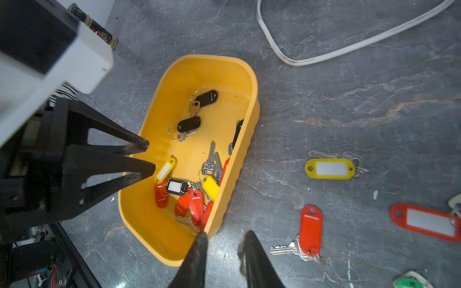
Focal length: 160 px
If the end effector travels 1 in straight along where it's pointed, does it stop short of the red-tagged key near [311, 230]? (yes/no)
yes

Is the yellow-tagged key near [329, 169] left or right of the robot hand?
right

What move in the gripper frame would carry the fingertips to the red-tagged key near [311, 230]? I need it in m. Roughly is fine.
0.09 m right, 0.08 m down and 0.06 m forward

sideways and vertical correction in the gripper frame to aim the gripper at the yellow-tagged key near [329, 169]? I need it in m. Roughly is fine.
0.12 m right and 0.02 m down

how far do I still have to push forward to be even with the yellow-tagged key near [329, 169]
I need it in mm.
about 93 mm

